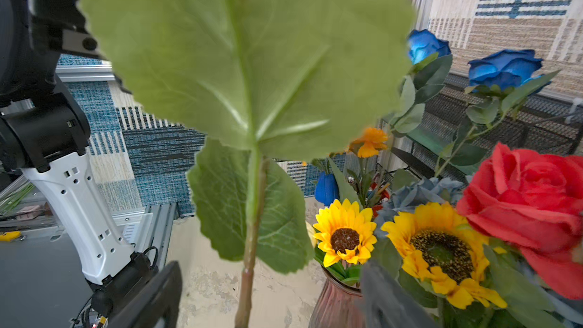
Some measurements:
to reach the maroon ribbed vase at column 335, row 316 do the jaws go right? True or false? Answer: true
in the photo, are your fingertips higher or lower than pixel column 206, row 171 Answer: lower
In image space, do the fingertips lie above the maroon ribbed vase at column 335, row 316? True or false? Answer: true
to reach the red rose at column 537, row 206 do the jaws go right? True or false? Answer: true
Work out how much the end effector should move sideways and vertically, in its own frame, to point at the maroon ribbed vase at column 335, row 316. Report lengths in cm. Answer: 9.3 cm to the right and 28.6 cm down
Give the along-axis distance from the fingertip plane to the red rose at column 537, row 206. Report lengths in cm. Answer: 4.7 cm
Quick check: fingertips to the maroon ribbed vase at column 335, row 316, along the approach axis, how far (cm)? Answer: 14.6 cm
